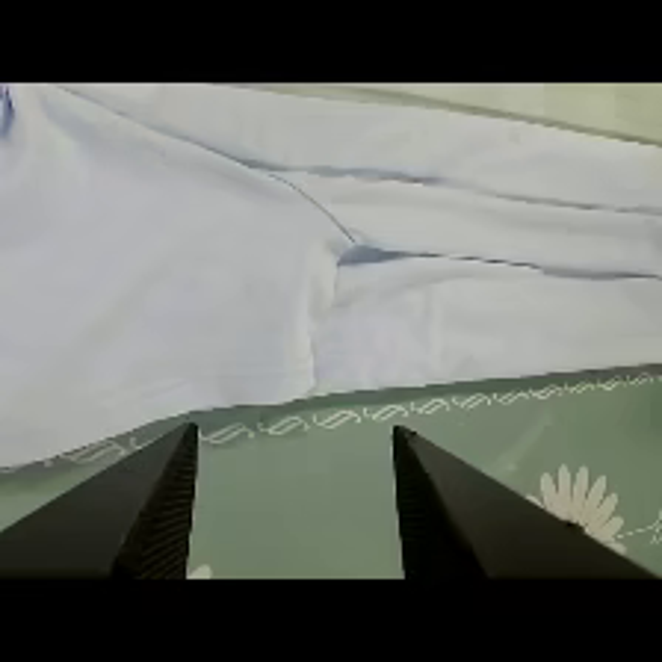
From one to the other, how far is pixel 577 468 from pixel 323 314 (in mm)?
230

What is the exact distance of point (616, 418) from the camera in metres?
0.520

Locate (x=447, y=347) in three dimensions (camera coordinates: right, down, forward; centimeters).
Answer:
(8.7, 0.3, 44.6)

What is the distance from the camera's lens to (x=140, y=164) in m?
0.354

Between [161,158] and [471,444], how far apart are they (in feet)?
0.841

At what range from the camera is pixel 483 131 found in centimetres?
46.9

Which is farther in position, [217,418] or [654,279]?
[654,279]

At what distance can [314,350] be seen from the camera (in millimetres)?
399

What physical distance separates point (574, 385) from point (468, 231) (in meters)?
0.139

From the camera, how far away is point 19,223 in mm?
325

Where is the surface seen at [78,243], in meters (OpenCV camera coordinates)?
(-0.109, -0.047, 0.337)

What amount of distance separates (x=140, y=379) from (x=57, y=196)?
0.313ft

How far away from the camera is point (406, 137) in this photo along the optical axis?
438 mm

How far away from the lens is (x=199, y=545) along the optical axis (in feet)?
1.185

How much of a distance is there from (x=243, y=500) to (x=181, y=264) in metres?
0.128

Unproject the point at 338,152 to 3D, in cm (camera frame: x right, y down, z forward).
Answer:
(1.7, -11.1, 41.3)

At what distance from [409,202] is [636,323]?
22.3 centimetres

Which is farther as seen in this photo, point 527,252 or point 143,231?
point 527,252

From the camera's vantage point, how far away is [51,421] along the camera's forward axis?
0.328 meters

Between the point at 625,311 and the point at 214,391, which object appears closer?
the point at 214,391

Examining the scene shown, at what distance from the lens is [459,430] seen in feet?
1.470
